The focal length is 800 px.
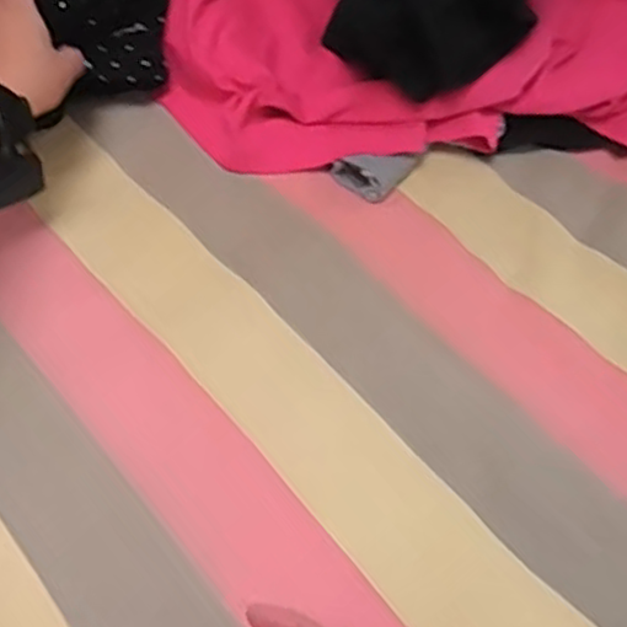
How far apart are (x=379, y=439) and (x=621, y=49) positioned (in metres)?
0.387

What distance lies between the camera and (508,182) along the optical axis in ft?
2.251

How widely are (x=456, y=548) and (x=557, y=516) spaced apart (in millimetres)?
76

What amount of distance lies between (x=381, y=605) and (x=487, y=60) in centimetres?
40.4

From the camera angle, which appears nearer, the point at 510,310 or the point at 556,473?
the point at 556,473

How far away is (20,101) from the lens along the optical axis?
497mm

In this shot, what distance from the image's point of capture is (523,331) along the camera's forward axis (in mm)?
617

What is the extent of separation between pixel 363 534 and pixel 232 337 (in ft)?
0.537

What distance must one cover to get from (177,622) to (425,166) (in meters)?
0.396

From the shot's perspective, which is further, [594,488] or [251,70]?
[251,70]

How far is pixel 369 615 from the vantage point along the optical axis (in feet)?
1.670

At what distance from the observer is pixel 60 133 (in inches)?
24.50

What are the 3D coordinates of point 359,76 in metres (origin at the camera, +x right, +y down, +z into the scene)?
(0.039, -0.199, 0.659)

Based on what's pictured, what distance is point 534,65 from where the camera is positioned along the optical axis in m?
0.643

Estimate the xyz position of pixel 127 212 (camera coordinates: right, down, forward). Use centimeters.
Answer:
(-14.8, -8.1, 61.9)

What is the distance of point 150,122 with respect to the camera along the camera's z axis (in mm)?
641

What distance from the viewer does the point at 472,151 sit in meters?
0.690

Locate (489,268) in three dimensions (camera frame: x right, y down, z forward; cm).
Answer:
(13.2, -3.7, 63.7)

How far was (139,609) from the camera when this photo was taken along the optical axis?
0.459 meters

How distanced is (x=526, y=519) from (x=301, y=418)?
0.497 feet
